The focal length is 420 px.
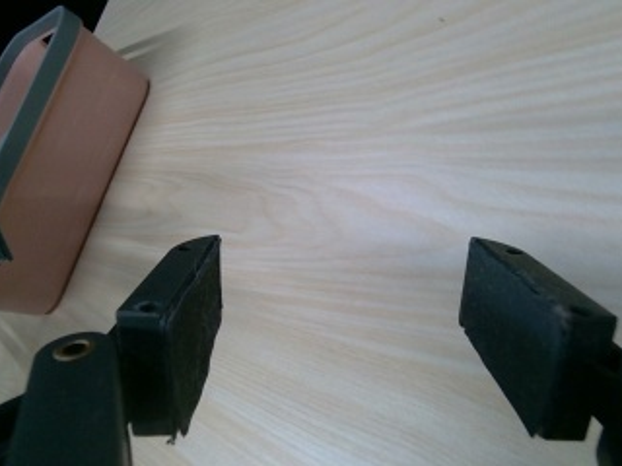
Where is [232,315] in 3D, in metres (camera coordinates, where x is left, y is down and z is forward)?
(0.043, 0.046, 0.232)

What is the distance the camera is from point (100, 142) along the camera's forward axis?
371 millimetres

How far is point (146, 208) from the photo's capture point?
33.1 cm

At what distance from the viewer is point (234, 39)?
33.7cm

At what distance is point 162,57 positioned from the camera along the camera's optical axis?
0.413 metres

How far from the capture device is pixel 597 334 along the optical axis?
0.066m

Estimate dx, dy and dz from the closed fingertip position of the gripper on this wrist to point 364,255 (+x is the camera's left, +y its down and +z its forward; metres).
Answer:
(-0.018, 0.004, 0.080)

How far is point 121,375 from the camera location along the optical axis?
0.066 meters

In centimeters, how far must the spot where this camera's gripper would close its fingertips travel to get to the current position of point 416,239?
7.7

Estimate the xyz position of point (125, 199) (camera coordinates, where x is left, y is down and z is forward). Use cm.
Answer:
(15.9, -2.9, 35.8)

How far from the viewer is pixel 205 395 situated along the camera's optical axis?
225 mm

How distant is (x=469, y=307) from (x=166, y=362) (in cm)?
6.8

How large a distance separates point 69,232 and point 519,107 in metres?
0.355

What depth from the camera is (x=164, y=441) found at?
0.753 feet

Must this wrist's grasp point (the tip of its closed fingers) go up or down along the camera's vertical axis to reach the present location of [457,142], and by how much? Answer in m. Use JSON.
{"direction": "up", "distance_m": 0.045}

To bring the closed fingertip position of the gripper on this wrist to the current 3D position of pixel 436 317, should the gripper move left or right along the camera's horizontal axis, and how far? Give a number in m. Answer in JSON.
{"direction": "right", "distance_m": 0.042}

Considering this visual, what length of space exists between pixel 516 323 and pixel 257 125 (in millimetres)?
228

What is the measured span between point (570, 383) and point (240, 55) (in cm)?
31.5

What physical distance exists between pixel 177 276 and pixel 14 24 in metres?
0.704

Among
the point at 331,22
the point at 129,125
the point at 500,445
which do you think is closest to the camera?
the point at 500,445

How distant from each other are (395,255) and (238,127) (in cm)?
16.1

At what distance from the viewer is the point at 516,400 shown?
0.079 m

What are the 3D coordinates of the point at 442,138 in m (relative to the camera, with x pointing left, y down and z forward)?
(-0.058, -0.042, 0.188)

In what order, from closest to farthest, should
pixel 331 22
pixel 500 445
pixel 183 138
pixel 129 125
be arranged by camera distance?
pixel 500 445, pixel 331 22, pixel 183 138, pixel 129 125

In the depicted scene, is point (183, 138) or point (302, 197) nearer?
point (302, 197)

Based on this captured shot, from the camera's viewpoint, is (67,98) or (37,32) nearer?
(67,98)

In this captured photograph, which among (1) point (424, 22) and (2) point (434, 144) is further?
(1) point (424, 22)
